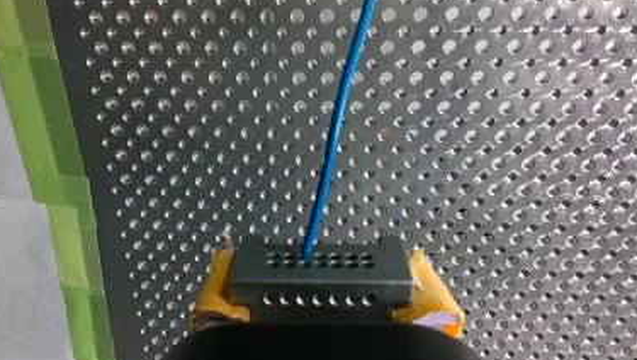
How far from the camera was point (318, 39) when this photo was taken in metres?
0.34

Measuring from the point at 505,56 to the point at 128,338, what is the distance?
1.295 feet

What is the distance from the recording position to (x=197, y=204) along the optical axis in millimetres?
403

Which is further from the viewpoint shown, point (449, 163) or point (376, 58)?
point (449, 163)

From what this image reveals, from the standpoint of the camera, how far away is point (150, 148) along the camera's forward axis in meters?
0.39

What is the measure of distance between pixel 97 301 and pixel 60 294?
0.04 m

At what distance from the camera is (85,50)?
0.36 metres

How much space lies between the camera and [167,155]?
1.277 ft

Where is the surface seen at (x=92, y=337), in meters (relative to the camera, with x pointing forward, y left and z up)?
(0.471, 0.210, -0.146)

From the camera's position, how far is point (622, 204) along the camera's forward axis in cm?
36.9

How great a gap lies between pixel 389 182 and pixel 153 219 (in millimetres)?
192

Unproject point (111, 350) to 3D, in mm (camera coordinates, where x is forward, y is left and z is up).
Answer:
(475, 194, -160)

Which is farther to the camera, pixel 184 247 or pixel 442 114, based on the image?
pixel 184 247

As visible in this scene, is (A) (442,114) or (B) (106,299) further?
(B) (106,299)

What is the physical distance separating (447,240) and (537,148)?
0.304ft

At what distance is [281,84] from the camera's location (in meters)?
0.36

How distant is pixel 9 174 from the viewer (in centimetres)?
41.2
